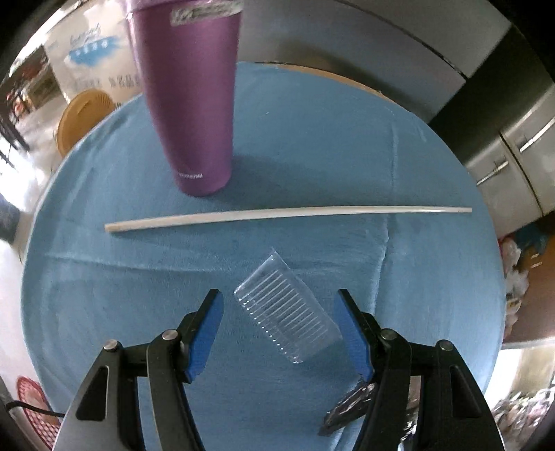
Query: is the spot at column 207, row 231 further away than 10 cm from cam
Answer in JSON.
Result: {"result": true}
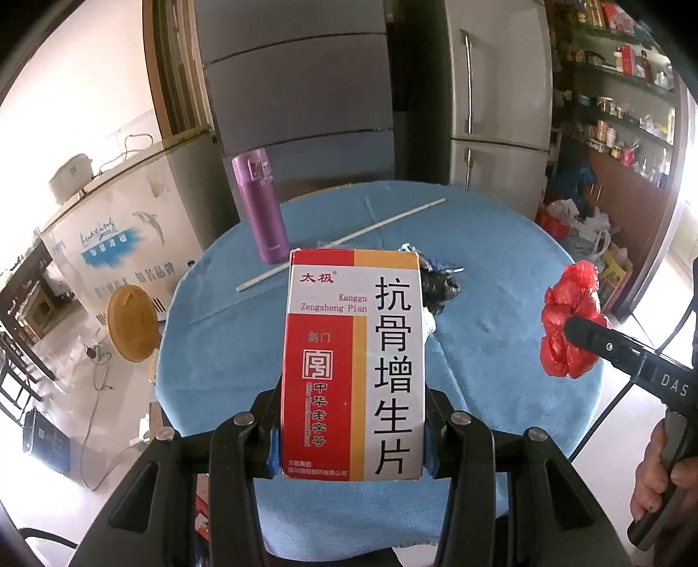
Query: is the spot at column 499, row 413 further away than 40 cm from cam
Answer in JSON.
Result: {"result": false}
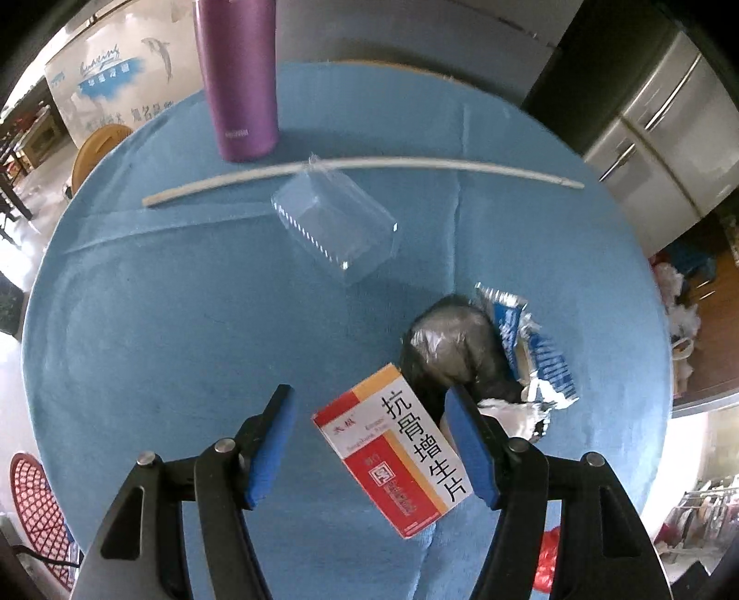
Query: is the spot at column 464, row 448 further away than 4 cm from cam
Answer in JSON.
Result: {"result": true}
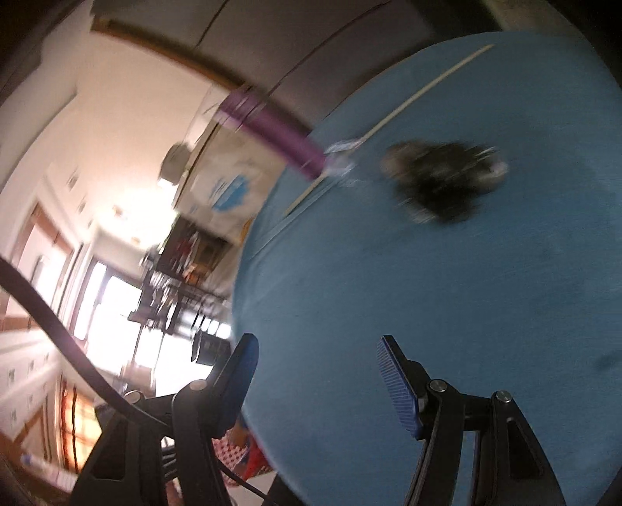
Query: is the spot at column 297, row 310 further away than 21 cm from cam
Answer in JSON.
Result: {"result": true}
